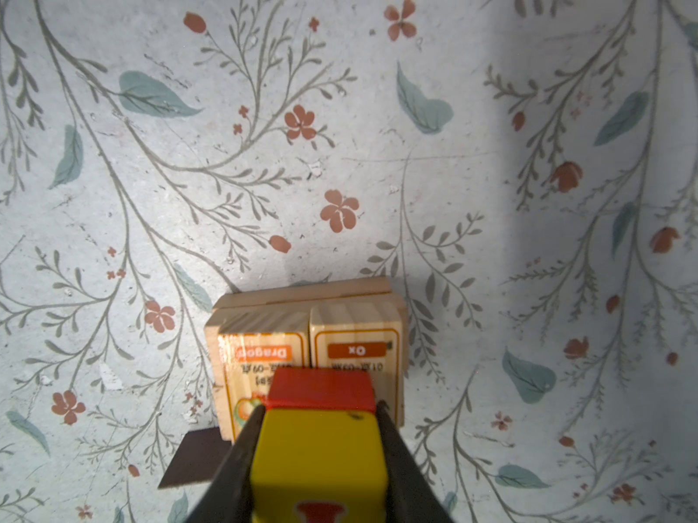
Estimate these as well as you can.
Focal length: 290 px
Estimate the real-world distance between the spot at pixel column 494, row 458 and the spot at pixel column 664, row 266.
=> 0.117 meters
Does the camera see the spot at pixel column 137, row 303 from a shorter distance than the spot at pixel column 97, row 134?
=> no
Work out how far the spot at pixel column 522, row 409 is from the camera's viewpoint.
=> 0.160 meters
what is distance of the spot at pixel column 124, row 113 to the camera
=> 0.107 meters
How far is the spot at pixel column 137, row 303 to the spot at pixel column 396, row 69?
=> 0.146 meters
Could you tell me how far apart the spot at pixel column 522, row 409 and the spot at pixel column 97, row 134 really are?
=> 0.229 meters
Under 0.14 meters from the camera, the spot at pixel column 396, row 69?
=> yes
